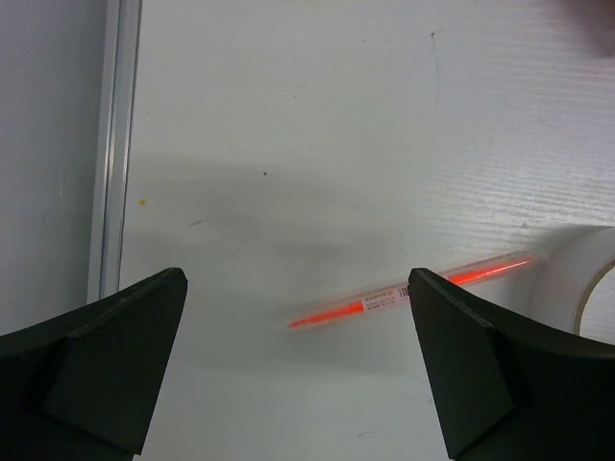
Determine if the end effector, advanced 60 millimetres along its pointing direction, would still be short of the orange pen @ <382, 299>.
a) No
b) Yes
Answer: a
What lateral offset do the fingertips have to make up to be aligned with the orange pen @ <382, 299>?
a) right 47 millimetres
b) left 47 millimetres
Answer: a
